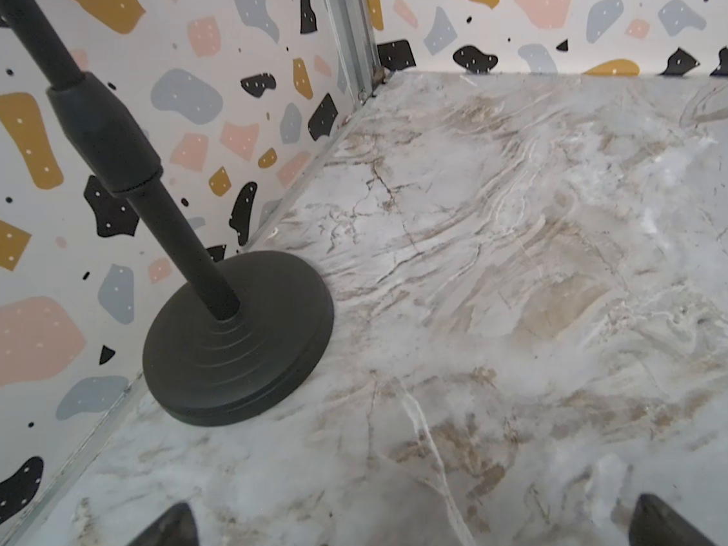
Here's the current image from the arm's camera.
The surface at (308,242) and the surface at (202,204): which of them is farther from the lens?
Answer: the surface at (202,204)
Is the separation between the surface at (360,338) and the camera under 40 cm?
Answer: yes
What is the distance between the camera and the surface at (431,465)?
Answer: around 19.9 cm
Would you say the surface at (698,414) is behind the surface at (227,340), depth-wise, from the camera's view?
Answer: no
The surface at (404,520): less than 34 cm from camera?
Answer: yes
If I drew a straight line from the surface at (227,340) to the surface at (431,465), how long would it be?
Answer: around 13.0 cm
